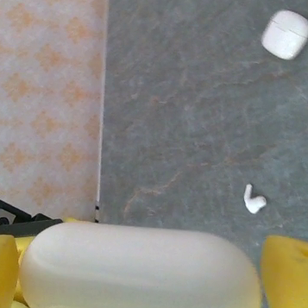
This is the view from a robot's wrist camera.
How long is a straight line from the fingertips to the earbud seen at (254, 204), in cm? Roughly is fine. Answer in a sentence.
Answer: From the end effector fingertips to the earbud seen at (254, 204) it is 32cm.
